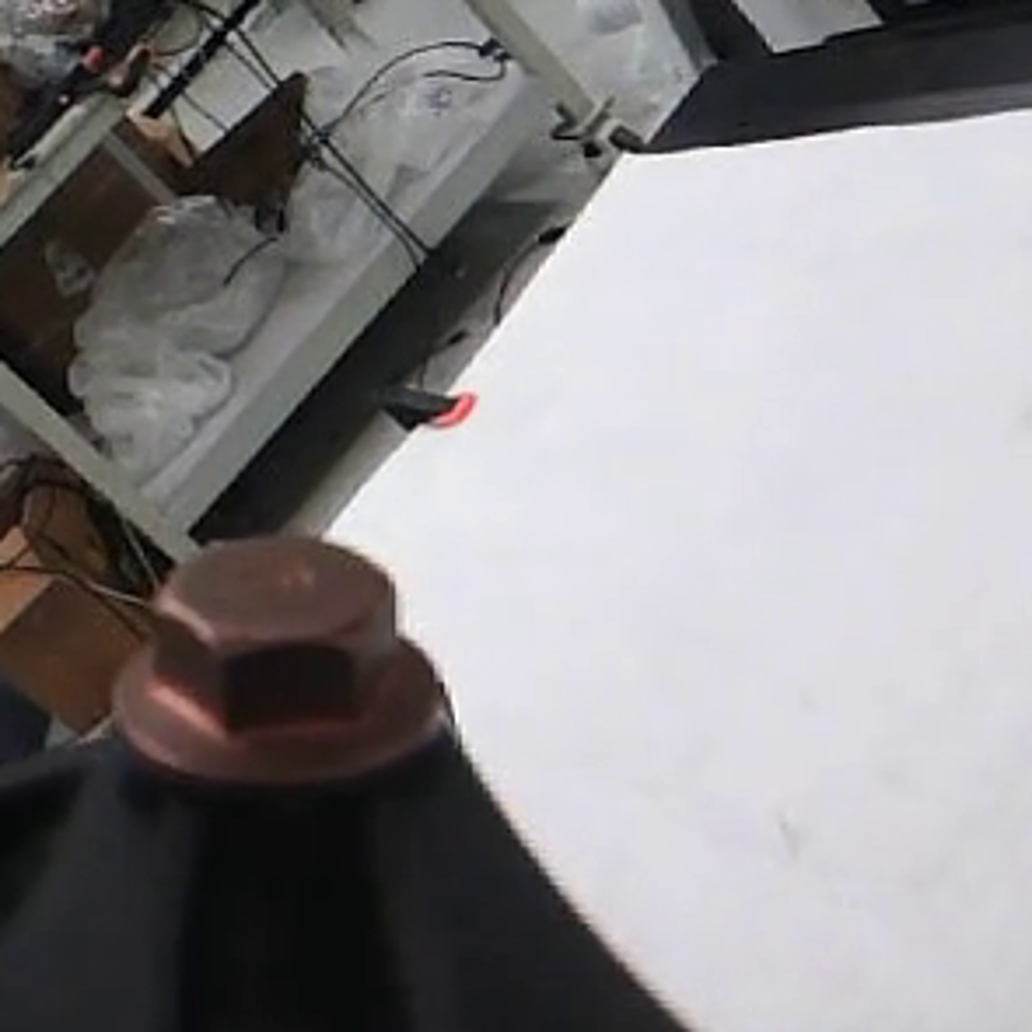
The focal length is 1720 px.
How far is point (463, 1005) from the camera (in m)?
0.08
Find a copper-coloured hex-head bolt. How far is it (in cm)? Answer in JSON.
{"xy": [281, 680], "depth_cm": 10.1}
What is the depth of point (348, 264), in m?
2.96
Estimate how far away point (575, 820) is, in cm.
51.1
